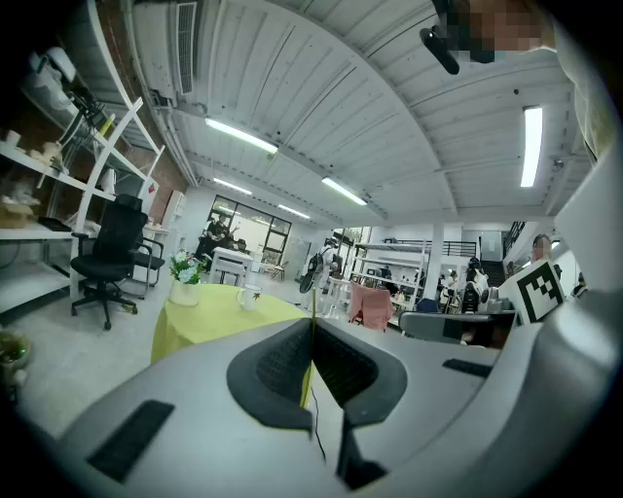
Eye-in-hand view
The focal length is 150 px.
Please report how much more distance separates the camera from pixel column 266, row 214 than from pixel column 436, row 249. Use feet.
=> 8.0 ft, approximately.
Camera distance of pixel column 208, row 152? Use feet.
=> Estimated at 10.4 ft.
What's the distance from my viewpoint to pixel column 326, row 109? Use feet.
=> Depth: 5.5 ft.
Is pixel column 307, row 256 at a shallower depth than pixel column 304, row 129? Return a boolean.
=> false
What is the distance between pixel column 208, row 152 and pixel column 266, row 214, measured point to point? Use feet.
=> About 9.6 ft, straight-line.
Where along the depth axis is pixel column 248, row 198, counting from the camera? Use feet.
=> Around 17.2 ft.
Length of the straight line joining pixel column 307, row 256 and pixel column 326, row 109? Use feet.
=> Straight line: 15.4 ft.
